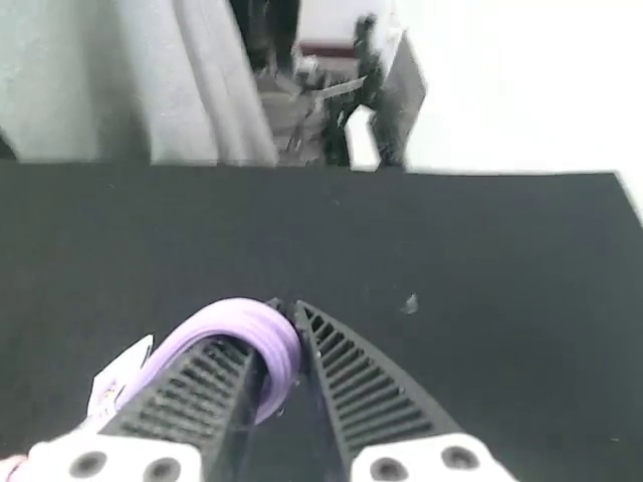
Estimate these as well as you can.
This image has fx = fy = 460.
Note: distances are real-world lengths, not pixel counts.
distance from pixel (214, 368) to pixel (435, 94) ... 112.4 cm
depth of pixel (435, 94) ... 111.6 cm
pixel (41, 111) depth estimate ... 58.2 cm
viewer distance to pixel (241, 341) ... 11.8 cm
